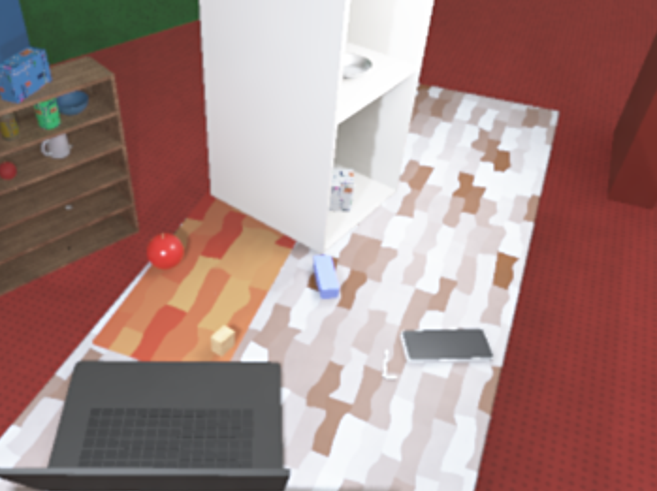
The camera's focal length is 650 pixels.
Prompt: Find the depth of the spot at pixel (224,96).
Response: ~4.2 ft.

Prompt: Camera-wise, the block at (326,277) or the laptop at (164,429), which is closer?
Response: The laptop.

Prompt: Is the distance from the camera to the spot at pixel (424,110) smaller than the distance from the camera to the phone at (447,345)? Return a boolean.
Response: False

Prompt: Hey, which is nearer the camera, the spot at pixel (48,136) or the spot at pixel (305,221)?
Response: The spot at pixel (305,221).

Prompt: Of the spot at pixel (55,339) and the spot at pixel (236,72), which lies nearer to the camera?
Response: The spot at pixel (236,72).

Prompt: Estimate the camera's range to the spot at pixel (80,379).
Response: ~3.4 ft.

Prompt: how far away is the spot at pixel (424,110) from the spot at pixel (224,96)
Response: ~2.4 ft.

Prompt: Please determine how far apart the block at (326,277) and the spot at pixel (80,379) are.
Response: ~1.6 ft.

